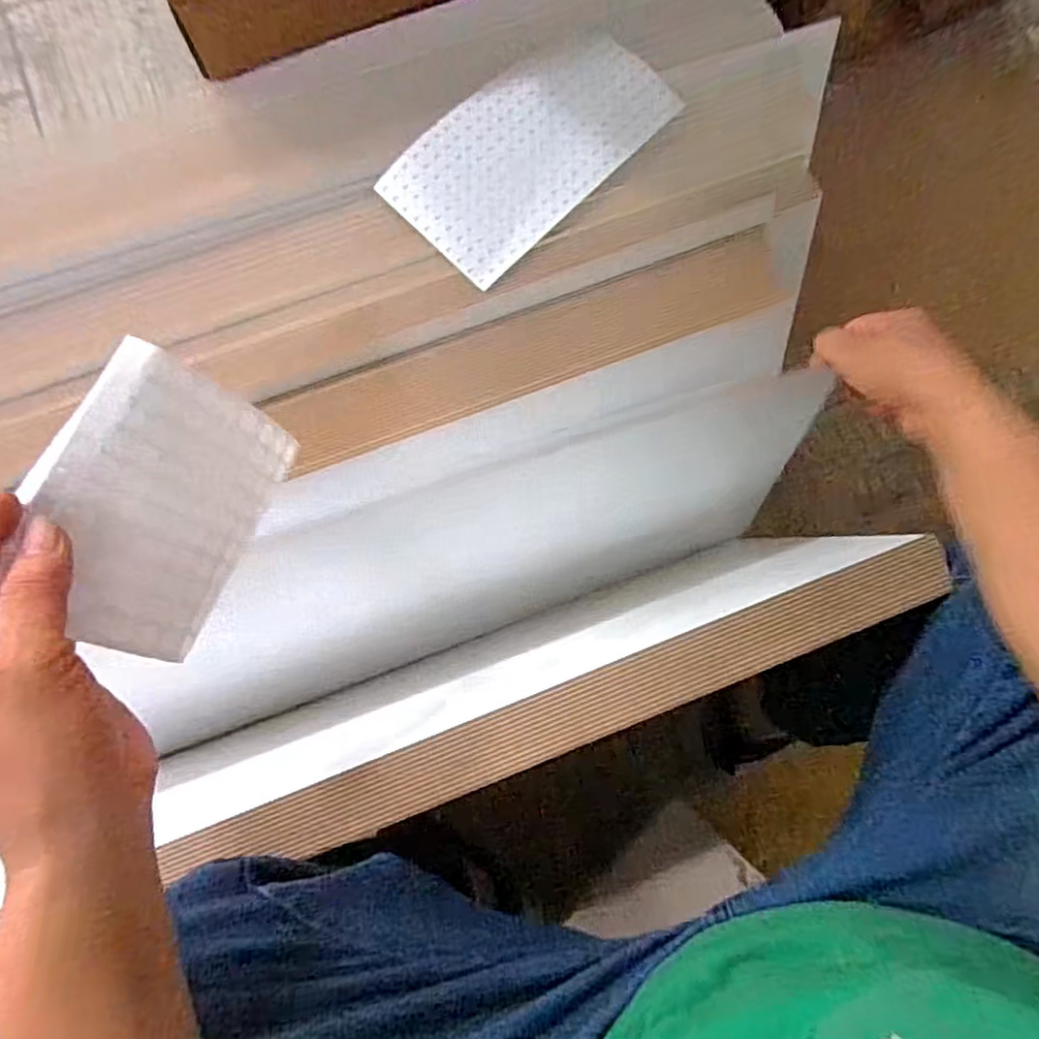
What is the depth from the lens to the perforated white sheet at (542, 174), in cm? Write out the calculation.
Edge pixels: (426, 241), (631, 52)
True span across the line of sight ~ 22.0 cm
Span in the image = sqrt((631 - 426)**2 + (241 - 52)**2) = 279 px
Focal length ~ 640 px
Distance from the camera = focal length * true span / span in the image = 640 * 22.0 / 279 = 50.5 cm
